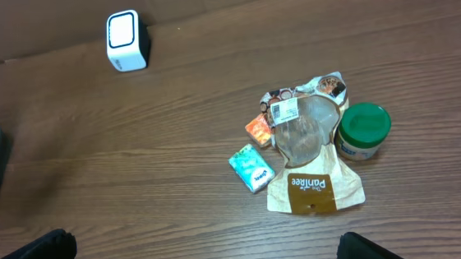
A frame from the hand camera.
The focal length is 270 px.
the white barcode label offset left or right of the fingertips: right by 12 centimeters
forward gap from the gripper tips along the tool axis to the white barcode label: 36 centimeters
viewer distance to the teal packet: 47 centimeters
